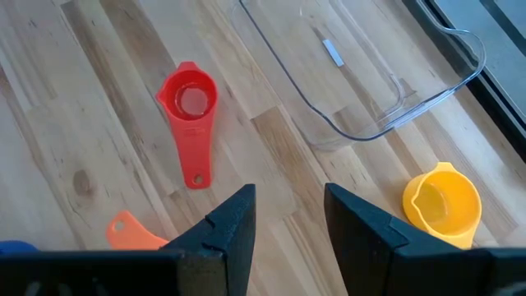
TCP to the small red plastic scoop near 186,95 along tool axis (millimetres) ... 218
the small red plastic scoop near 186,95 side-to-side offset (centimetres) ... left: 10.6
